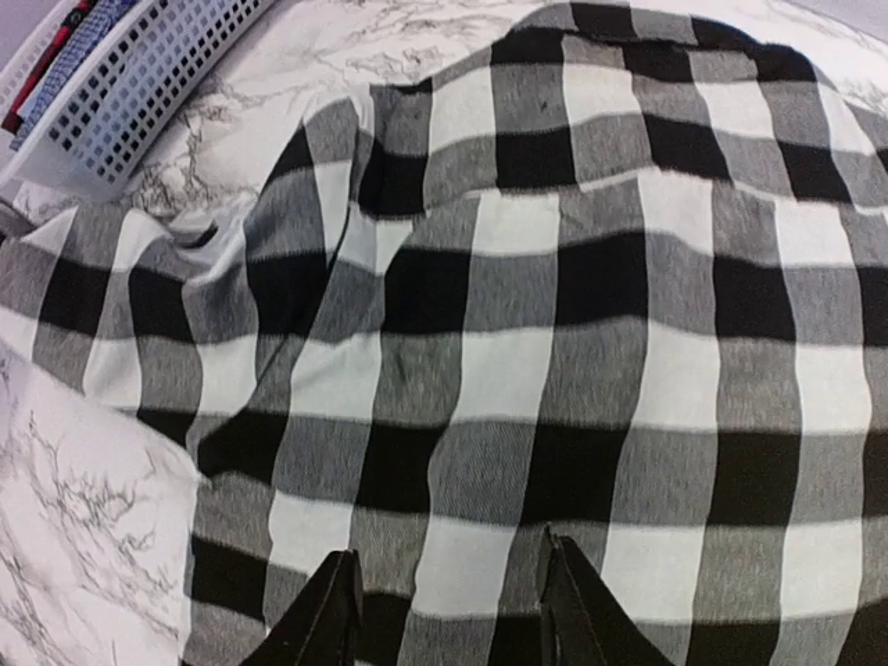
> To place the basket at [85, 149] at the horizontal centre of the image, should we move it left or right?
right
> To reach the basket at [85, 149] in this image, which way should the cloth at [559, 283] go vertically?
up
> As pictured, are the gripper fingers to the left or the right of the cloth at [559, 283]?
left
